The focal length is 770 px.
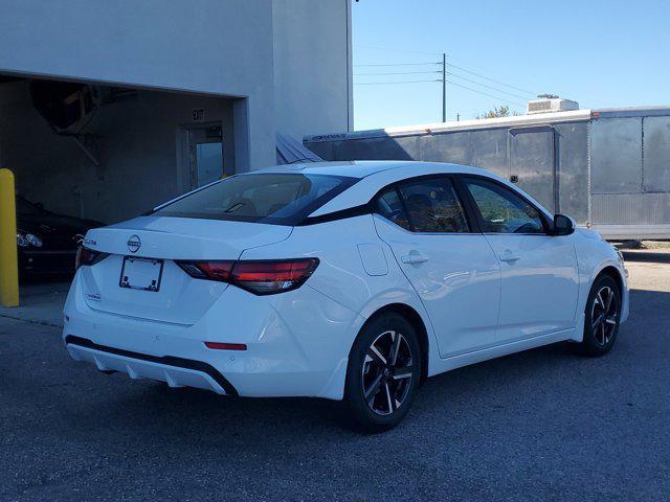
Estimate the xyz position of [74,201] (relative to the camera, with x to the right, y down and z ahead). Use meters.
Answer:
(-5.04, -0.96, 14.96)

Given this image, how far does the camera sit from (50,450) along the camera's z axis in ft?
14.0

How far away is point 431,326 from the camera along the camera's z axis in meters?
4.75

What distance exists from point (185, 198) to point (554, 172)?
9.86 meters

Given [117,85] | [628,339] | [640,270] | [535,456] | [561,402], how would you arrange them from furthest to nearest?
[640,270], [117,85], [628,339], [561,402], [535,456]

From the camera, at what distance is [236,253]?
3930 millimetres

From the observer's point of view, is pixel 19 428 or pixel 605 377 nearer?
pixel 19 428

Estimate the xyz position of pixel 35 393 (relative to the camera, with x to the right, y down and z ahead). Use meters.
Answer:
(-2.08, 0.99, 5.36)

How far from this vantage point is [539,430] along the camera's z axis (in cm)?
462

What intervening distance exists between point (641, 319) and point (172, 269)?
5.85m

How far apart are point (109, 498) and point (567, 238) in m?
3.96

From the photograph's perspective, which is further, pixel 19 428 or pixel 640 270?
pixel 640 270

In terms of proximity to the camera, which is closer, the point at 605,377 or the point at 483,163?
the point at 605,377

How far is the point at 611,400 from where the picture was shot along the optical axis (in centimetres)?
525

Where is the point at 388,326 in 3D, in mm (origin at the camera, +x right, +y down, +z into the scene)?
(312, 440, 4469)

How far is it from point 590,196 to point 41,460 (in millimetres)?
11378

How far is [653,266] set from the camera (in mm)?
13492

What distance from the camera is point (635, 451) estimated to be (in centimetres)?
429

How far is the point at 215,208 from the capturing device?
4.81m

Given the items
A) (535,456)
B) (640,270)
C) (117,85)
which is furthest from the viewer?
(640,270)

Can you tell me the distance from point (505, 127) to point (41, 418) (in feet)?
36.4

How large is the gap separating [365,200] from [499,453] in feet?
5.36

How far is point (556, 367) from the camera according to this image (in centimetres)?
618
